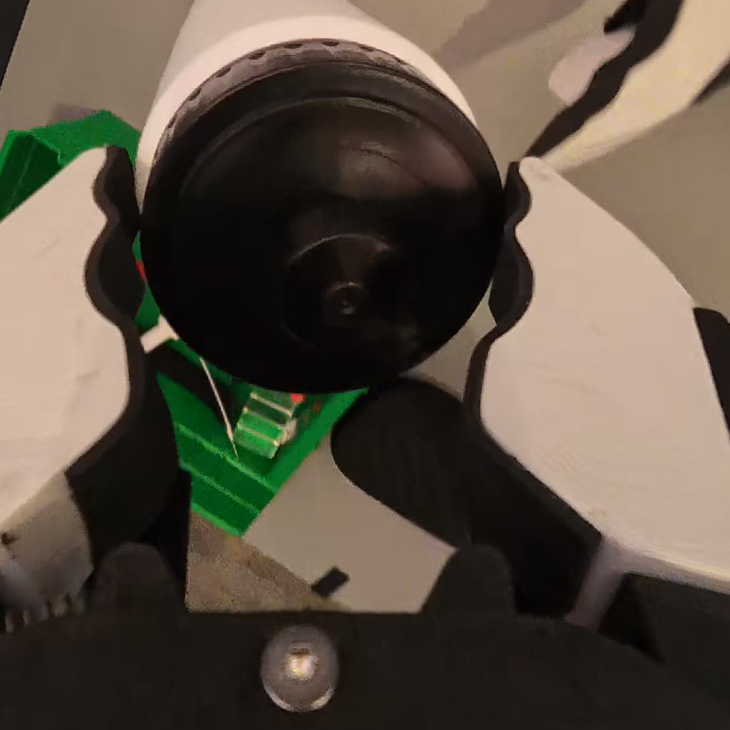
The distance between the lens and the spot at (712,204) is 434 millimeters.
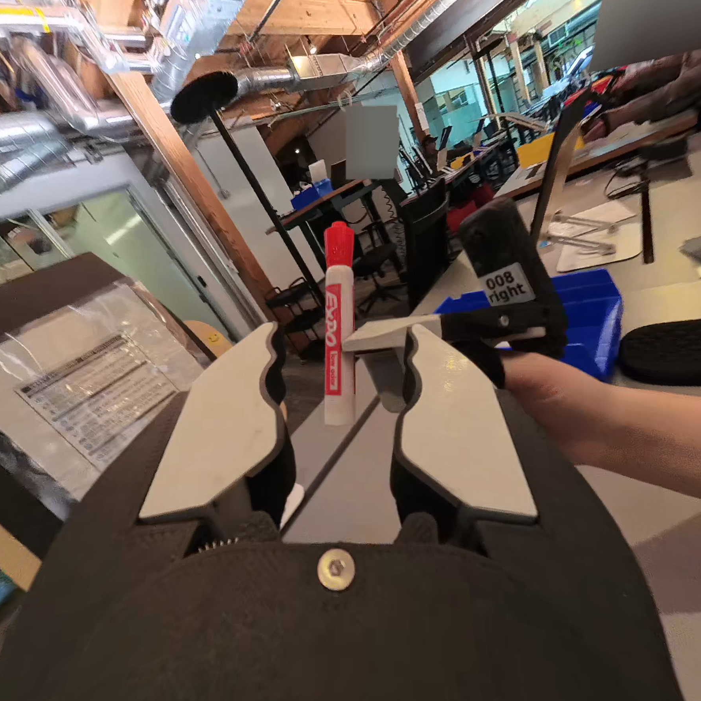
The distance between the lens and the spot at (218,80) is 1626 millimeters.
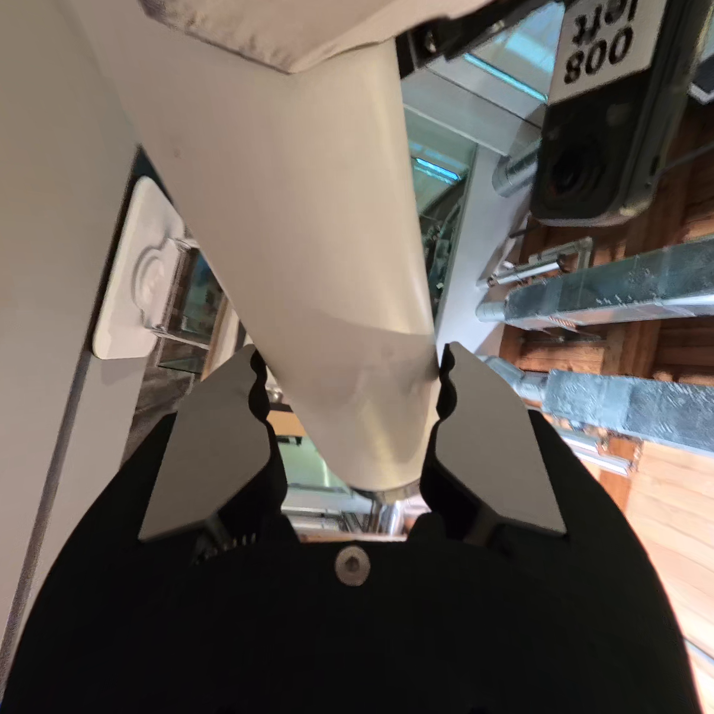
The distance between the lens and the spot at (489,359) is 2854 millimeters.
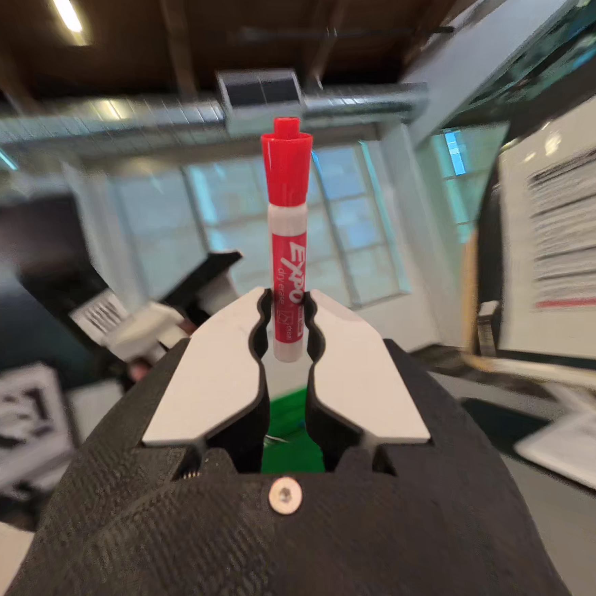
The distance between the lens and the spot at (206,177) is 3030 millimeters.
